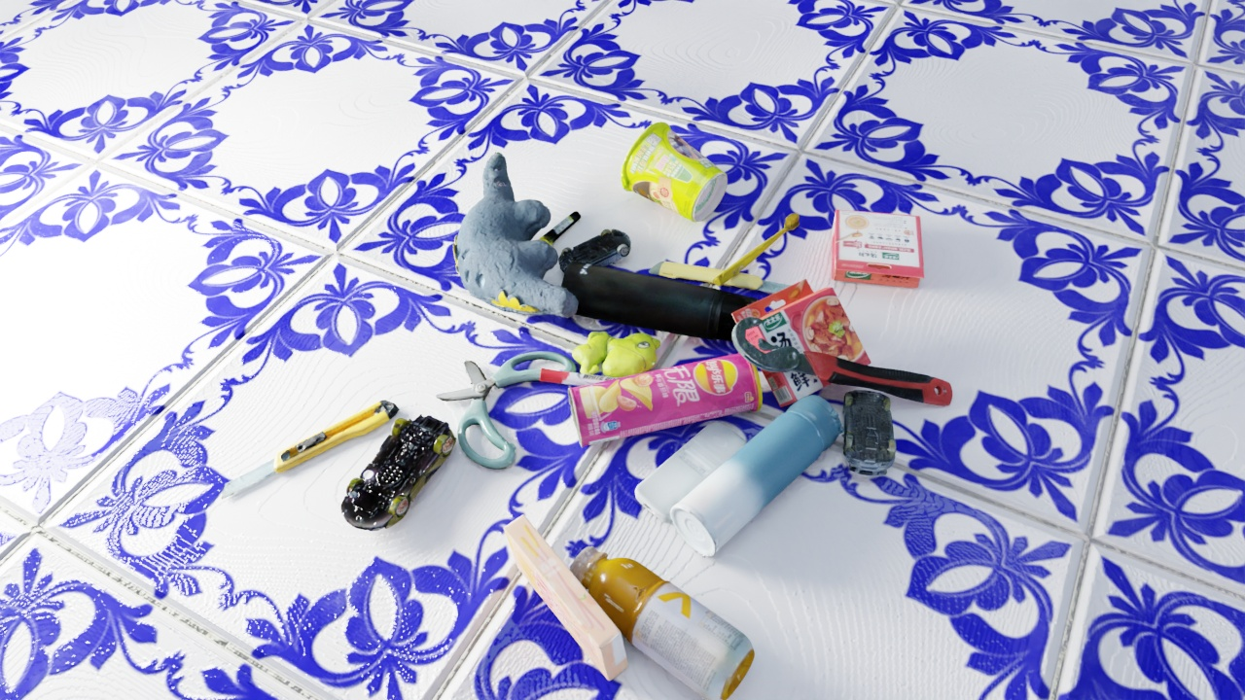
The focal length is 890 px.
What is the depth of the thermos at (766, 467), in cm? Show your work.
Edges: (684, 539), (834, 408)
True span across the view: about 21.2 cm
Apparent span = sqrt((834 - 684)^2 + (539 - 408)^2) = 199 px
Distance from the camera = focal length * true span / apparent span = 890 * 21.2 / 199 = 94.8 cm
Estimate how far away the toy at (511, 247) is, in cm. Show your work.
Edges: (497, 152), (547, 314)
True span across the view: about 22.2 cm
Apparent span = sqrt((547 - 497)^2 + (314 - 152)^2) = 170 px
Distance from the camera = focal length * true span / apparent span = 890 * 22.2 / 170 = 116.2 cm
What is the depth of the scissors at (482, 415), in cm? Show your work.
Edges: (557, 352), (480, 466)
True span across the view: about 16.3 cm
Apparent span = sqrt((557 - 480)^2 + (466 - 352)^2) = 138 px
Distance from the camera = focal length * true span / apparent span = 890 * 16.3 / 138 = 105.1 cm
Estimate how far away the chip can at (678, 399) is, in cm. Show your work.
Edges: (574, 419), (763, 378)
True span across the view: about 22.0 cm
Apparent span = sqrt((763 - 574)^2 + (419 - 378)^2) = 193 px
Distance from the camera = focal length * true span / apparent span = 890 * 22.0 / 193 = 101.5 cm
